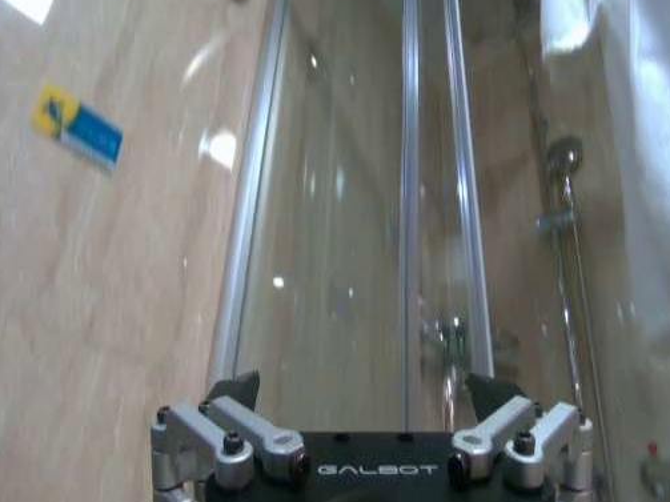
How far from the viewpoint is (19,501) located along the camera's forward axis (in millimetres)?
531

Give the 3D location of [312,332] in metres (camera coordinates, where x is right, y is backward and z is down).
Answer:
(-0.034, -0.654, 0.091)

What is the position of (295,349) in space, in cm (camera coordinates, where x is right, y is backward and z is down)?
(-6.2, -66.8, 11.3)

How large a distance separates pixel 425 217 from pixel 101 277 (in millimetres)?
486

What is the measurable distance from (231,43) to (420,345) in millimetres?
706

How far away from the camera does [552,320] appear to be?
123.6cm

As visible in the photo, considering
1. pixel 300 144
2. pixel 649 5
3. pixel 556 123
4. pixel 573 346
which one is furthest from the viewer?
pixel 556 123

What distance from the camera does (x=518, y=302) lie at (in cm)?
132.1

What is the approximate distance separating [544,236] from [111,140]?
3.898 feet

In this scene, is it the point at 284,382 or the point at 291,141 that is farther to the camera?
the point at 291,141

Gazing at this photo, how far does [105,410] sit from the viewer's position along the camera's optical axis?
622mm

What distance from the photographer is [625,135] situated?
46.6 centimetres

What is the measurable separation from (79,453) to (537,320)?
3.827 feet

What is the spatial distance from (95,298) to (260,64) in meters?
0.557

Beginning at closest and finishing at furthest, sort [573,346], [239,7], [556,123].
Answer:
[239,7] → [573,346] → [556,123]

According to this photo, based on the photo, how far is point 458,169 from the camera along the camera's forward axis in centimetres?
57.9

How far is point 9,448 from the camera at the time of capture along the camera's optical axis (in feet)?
1.749

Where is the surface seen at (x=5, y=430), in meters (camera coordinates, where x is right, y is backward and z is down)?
(-0.405, -0.535, 0.166)

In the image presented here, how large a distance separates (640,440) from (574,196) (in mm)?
537

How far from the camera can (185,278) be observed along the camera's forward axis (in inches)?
29.92

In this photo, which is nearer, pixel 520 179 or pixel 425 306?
pixel 425 306

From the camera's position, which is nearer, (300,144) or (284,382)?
(284,382)

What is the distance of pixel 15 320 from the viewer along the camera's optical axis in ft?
1.850
